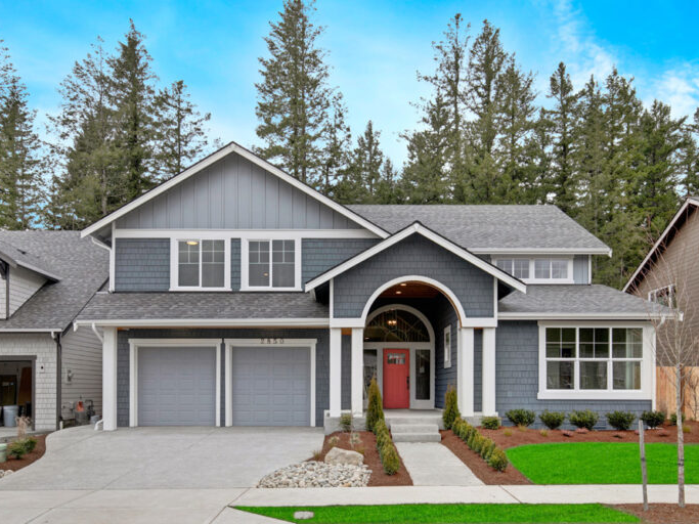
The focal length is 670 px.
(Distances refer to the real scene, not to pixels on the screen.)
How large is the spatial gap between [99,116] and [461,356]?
2530cm

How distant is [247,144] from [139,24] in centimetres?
865

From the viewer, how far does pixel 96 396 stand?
21044mm

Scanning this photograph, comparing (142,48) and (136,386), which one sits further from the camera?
(142,48)

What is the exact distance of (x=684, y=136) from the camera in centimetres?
3948

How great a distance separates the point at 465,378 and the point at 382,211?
853 cm

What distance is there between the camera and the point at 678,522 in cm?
850

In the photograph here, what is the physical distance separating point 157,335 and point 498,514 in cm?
1116

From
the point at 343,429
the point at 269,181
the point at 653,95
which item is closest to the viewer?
the point at 343,429

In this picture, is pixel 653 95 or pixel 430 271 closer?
pixel 430 271

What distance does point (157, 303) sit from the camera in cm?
1736

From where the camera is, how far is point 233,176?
18.3 m

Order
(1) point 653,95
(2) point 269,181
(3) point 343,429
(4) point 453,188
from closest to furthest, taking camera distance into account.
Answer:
1. (3) point 343,429
2. (2) point 269,181
3. (4) point 453,188
4. (1) point 653,95

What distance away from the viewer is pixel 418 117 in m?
37.9

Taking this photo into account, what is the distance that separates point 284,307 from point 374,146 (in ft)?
82.0

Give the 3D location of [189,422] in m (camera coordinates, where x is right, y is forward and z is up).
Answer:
(-4.20, 17.54, -4.21)

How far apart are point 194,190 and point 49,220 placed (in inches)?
763

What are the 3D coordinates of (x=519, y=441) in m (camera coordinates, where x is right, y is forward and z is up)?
(3.65, 14.33, -3.86)

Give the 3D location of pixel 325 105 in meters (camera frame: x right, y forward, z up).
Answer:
(-1.24, 35.22, 8.24)

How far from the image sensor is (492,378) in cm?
1596

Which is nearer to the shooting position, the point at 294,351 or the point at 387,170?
the point at 294,351

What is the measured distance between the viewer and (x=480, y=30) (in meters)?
37.2

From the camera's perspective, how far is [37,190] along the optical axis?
3434 centimetres
